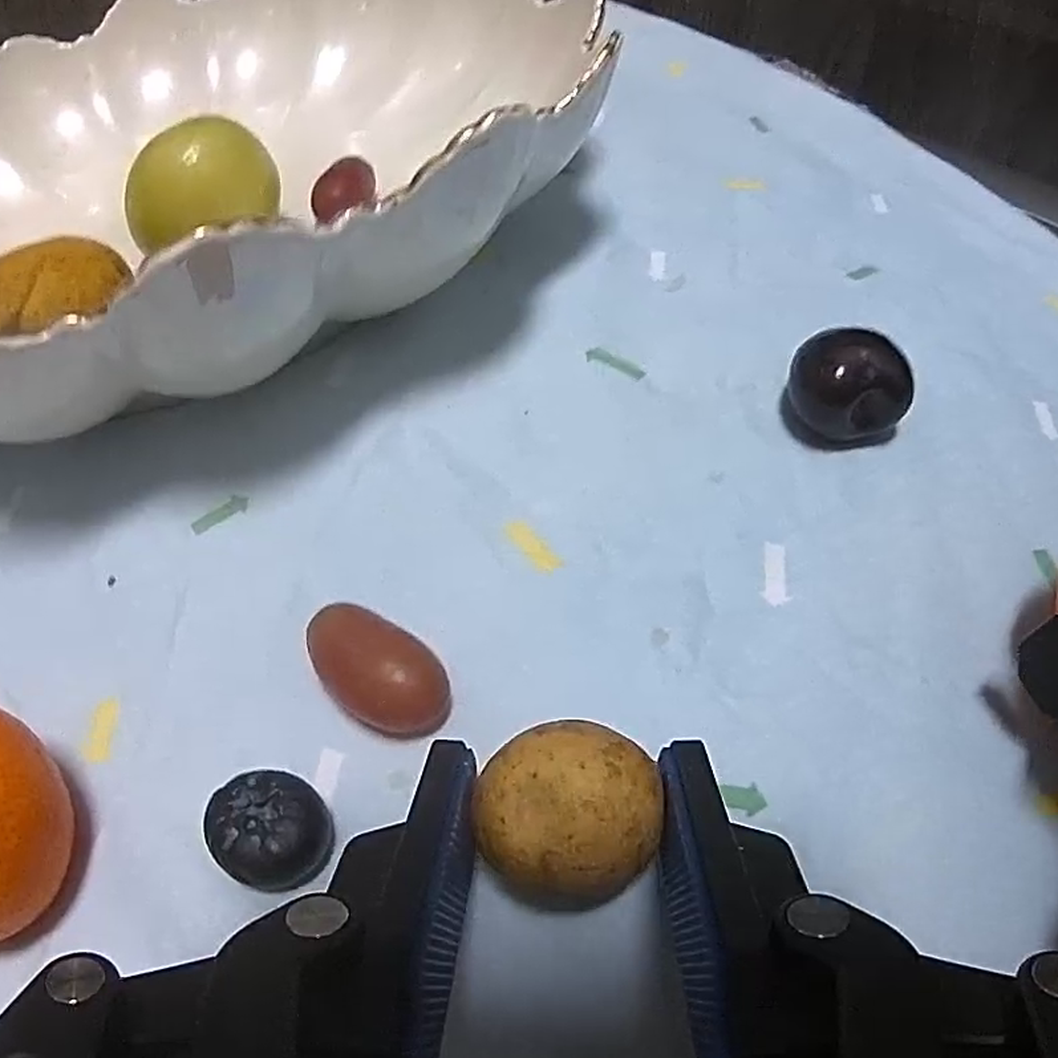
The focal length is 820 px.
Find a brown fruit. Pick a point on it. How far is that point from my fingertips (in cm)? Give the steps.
Where the fingertips would meet: pixel (561, 771), depth ≈ 13.1 cm
Brown fruit: pixel (372, 664), depth ≈ 13.6 cm
Forward = object depth - fingertip depth = 13.6 - 13.1 = 0.5 cm
Right of the fingertips ≈ -3.2 cm
Down from the fingertips ≈ -1.7 cm
Distance = √(forward² + right² + down²) = √(0.5² + (-3.2)² + (-1.7)²) = 3.7 cm
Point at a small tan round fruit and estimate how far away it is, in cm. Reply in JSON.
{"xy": [571, 802], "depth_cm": 10.3}
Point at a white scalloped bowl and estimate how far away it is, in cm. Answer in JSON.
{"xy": [467, 82], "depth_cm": 26.2}
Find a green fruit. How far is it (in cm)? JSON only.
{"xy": [202, 173], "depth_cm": 19.4}
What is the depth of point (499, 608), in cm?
15.7
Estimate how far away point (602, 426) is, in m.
0.186
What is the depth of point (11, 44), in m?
0.239
